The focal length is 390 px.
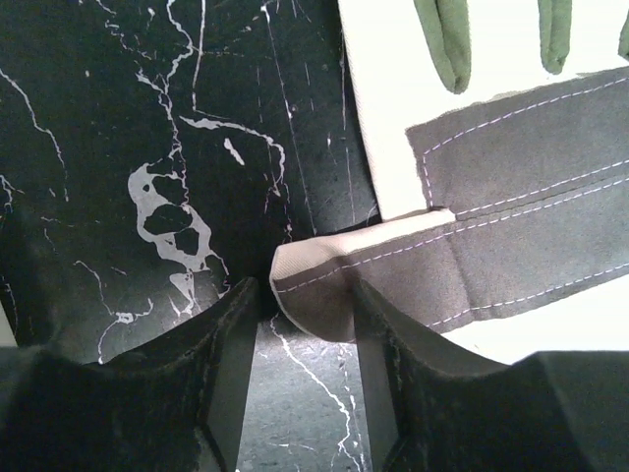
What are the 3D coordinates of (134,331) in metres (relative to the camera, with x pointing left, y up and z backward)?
(0.069, -0.037, -0.153)

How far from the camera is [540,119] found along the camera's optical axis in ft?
0.442

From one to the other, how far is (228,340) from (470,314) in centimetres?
9.7

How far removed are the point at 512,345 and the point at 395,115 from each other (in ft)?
0.330

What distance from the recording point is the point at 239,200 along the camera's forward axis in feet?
0.471

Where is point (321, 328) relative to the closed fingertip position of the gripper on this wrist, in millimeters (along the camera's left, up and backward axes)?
(-7, -16, 0)

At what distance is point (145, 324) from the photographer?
0.500ft

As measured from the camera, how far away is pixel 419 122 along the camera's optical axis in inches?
5.25

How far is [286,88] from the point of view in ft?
0.444

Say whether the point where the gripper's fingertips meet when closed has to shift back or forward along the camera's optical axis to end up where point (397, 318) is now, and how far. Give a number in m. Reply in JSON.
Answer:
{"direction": "back", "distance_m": 0.048}

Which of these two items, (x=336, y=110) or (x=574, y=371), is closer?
(x=574, y=371)

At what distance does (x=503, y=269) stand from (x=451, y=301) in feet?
0.075

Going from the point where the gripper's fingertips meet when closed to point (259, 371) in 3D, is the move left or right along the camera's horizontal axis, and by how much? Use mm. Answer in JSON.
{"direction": "left", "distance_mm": 19}

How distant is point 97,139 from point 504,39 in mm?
142

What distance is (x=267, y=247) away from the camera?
0.149 meters

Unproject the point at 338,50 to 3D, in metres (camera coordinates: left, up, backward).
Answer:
(-0.011, 0.066, -0.134)

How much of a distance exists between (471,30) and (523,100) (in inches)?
1.21

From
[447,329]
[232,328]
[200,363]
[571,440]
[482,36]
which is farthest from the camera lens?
[447,329]

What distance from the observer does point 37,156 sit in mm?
134

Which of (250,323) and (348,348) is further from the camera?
(348,348)

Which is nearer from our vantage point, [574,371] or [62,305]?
[574,371]

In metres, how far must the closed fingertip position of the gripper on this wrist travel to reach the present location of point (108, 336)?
0.081

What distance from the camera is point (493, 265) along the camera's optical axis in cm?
14.4

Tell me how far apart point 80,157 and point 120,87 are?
0.095 ft

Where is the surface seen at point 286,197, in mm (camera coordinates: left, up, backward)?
(8, 16, -145)

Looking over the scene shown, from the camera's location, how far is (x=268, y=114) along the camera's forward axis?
13.7 cm

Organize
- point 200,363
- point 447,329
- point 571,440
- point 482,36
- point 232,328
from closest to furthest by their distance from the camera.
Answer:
point 571,440 → point 200,363 → point 232,328 → point 482,36 → point 447,329
